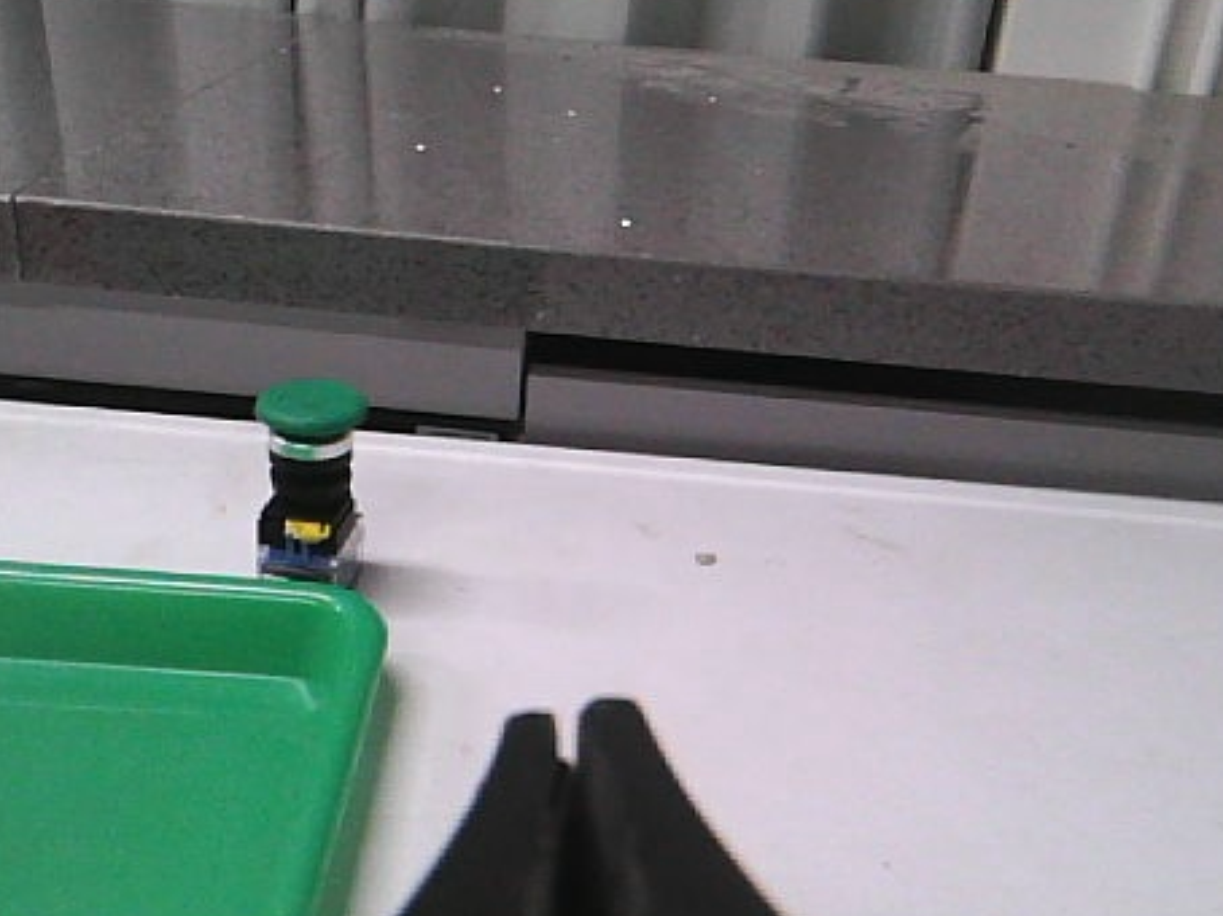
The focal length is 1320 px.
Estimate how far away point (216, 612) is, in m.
0.444
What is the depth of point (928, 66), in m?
1.172
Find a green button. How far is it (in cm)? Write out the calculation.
Location: (305, 408)
Endpoints: (257, 410), (367, 410)
Span in the image = 367 - 257 = 110 px
Physical span ≈ 3.8 cm
Distance = focal length * physical span / span in the image = 1320 * 3.8 / 110 = 45.6 cm
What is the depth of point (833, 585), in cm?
53.0
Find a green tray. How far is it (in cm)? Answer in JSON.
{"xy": [28, 806], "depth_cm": 38.4}
